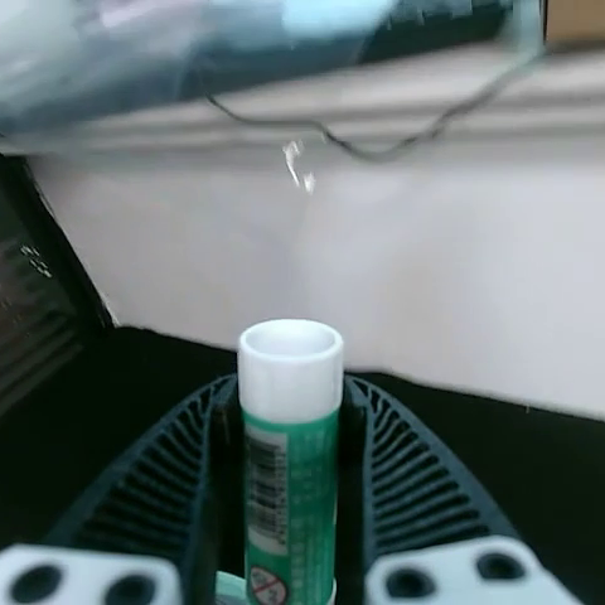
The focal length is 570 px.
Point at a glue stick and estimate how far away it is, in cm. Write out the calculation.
Pixel: (304, 456)
Edge pixels: (245, 461), (337, 461)
Size in the image = 337 - 245 = 92 px
Physical size: about 1.9 cm
Depth = focal length * physical size / size in the image = 570 * 1.9 / 92 = 11.8 cm
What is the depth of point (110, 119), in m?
0.397
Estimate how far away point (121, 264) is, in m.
0.609
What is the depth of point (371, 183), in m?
0.399
